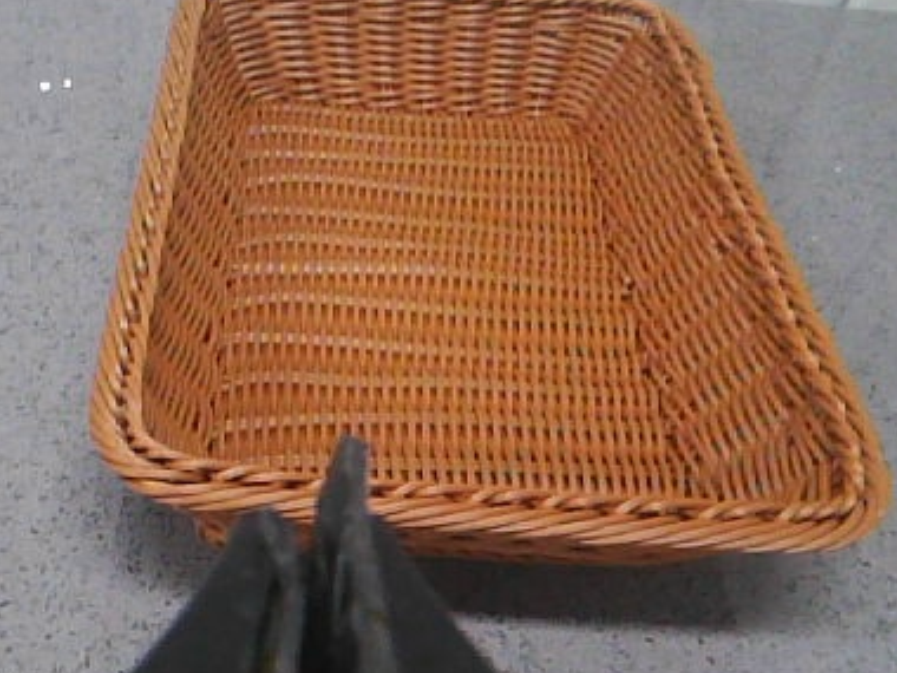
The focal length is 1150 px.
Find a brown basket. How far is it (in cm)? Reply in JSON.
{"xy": [454, 225], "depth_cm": 51.5}
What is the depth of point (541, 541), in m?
0.362
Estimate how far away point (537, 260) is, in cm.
50.2
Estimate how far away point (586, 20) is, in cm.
57.4
